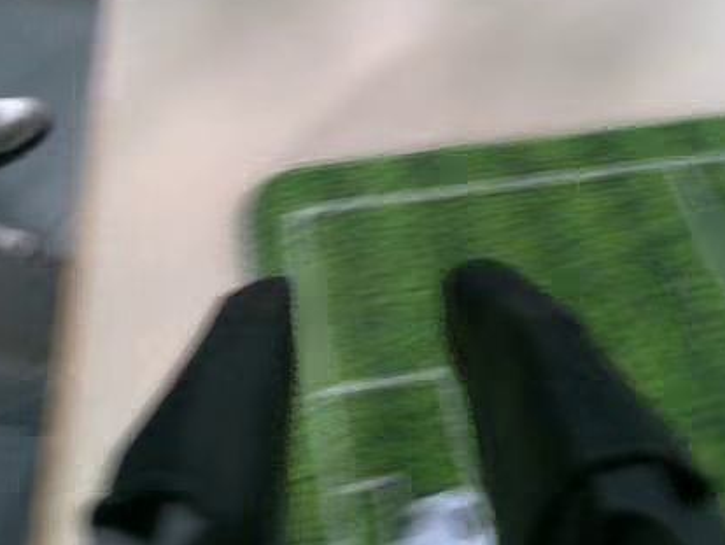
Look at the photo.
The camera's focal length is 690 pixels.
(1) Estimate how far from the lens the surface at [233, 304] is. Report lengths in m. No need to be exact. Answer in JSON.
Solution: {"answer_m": 0.08}
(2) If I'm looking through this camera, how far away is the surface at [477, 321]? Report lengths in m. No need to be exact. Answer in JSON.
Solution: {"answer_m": 0.08}
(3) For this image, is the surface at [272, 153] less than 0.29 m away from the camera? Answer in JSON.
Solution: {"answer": true}
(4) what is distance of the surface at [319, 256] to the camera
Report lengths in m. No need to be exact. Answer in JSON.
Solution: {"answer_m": 0.18}
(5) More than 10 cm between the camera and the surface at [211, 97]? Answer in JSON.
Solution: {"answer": true}
